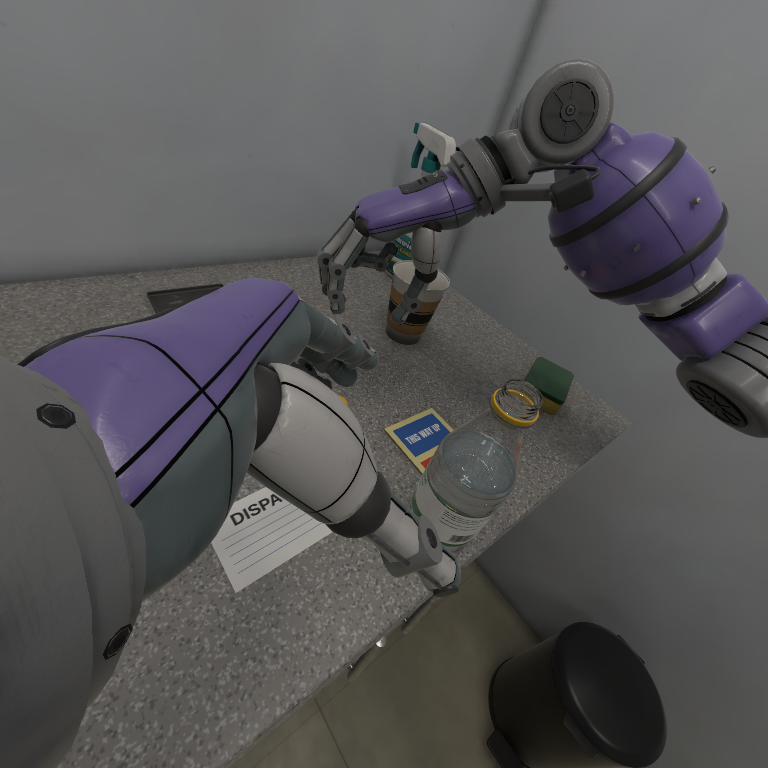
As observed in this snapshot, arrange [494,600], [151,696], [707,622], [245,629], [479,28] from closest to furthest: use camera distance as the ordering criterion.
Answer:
[151,696]
[245,629]
[479,28]
[707,622]
[494,600]

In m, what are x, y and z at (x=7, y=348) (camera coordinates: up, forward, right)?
(0.041, 0.434, -0.433)

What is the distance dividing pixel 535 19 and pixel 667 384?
76.1 cm

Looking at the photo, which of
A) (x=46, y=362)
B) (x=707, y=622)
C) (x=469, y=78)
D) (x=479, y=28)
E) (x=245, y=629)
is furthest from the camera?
(x=707, y=622)

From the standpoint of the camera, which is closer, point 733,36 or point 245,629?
point 245,629

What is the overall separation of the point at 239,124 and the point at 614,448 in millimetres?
950

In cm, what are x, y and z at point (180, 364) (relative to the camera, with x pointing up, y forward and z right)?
(0.4, 6.8, -3.7)

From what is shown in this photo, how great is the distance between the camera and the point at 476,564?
134.0 centimetres

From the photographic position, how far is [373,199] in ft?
1.099

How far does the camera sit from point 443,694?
41.03 inches

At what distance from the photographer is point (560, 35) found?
71.4 centimetres

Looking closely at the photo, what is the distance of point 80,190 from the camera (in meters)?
0.497

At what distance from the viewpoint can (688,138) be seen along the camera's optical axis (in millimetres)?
617

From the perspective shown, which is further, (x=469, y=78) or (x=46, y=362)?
(x=469, y=78)

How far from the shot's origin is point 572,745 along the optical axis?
79.2 cm

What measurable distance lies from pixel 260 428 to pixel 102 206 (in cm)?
62.2

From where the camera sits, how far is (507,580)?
1.240 metres

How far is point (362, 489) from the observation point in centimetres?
10.4

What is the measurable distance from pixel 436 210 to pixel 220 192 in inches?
17.51

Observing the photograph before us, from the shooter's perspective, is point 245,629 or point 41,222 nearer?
point 245,629

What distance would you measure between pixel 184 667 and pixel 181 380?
30.5 cm

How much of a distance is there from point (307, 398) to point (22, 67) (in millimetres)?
594

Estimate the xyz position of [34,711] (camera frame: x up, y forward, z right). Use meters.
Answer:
(-0.031, 0.036, -0.033)
